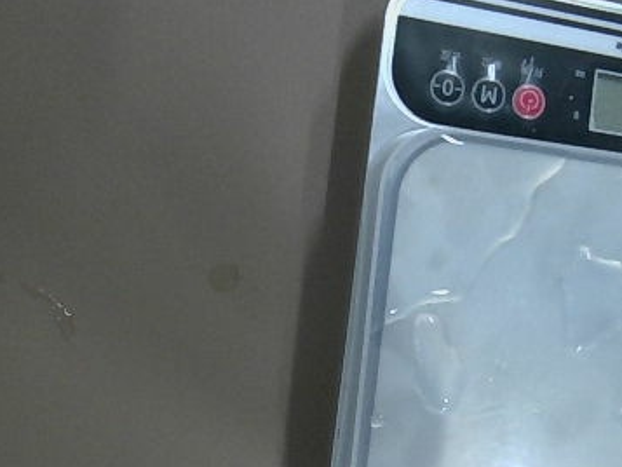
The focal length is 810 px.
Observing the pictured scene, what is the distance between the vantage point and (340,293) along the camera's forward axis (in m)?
0.280

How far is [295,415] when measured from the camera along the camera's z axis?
0.278m

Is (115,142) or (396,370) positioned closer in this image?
(396,370)

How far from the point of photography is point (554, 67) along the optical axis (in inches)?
10.68

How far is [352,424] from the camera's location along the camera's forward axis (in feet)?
0.805

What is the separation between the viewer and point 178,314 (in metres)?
0.270

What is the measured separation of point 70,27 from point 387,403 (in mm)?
155

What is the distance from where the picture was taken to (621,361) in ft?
0.849

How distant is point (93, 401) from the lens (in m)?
0.266

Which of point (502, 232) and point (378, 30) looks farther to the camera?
point (378, 30)

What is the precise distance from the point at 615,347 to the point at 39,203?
191 millimetres

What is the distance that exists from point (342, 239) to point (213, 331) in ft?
0.177

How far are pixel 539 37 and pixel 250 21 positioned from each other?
0.317ft

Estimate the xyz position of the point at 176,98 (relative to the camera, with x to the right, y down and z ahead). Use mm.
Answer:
(-44, -44, 270)

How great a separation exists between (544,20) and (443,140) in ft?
0.200

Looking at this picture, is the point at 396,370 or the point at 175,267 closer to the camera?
the point at 396,370

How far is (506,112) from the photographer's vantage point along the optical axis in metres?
0.268

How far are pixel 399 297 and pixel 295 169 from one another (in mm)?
61

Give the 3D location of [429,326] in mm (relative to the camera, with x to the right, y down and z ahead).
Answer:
(37, 29, 248)

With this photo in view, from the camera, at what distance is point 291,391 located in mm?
277

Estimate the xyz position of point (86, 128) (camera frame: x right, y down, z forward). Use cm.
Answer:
(-7.1, -3.3, 26.5)
